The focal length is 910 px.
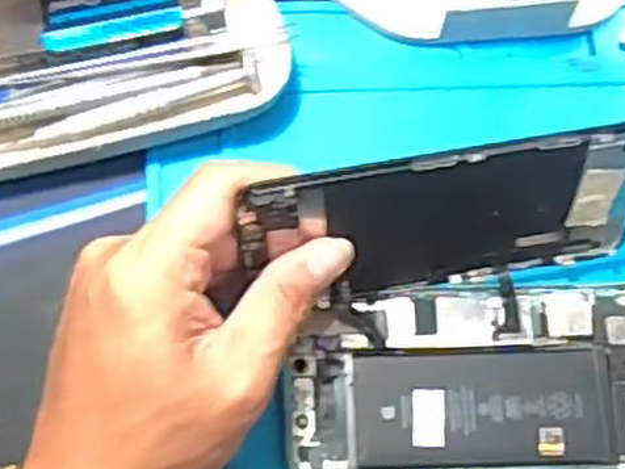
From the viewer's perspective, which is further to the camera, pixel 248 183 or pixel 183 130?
pixel 183 130

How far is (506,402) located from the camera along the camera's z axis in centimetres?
34.3

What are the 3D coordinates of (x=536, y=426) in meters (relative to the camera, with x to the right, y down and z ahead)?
(0.085, 0.073, 0.341)

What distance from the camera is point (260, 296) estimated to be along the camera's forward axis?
0.307 m

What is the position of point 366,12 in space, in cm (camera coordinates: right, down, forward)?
(2.3, -9.5, 39.7)

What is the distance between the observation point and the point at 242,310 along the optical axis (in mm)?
304

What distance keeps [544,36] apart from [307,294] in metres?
0.169

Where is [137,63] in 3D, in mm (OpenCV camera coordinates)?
(-71, -69, 375)

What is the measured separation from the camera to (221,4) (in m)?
0.374

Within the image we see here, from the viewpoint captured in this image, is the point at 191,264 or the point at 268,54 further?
the point at 268,54

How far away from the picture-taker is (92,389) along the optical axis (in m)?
0.284

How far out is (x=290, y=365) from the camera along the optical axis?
1.135ft

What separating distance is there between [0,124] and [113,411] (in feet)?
0.478

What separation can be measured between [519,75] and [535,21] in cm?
2.3

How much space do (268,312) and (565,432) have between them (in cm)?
12.7

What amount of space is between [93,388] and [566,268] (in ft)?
0.626

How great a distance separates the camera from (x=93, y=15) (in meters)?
0.370

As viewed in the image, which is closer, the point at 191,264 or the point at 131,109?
the point at 191,264

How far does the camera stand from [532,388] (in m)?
0.345

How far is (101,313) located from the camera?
283mm

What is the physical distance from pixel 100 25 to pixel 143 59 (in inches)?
0.86
